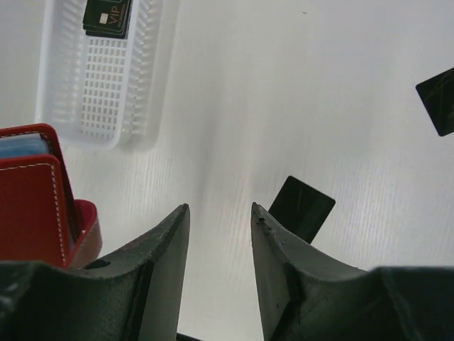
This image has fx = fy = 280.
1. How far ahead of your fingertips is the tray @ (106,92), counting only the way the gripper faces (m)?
Looks like 0.197 metres.
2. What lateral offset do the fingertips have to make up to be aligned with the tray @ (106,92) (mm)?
Probably 135 millimetres left.
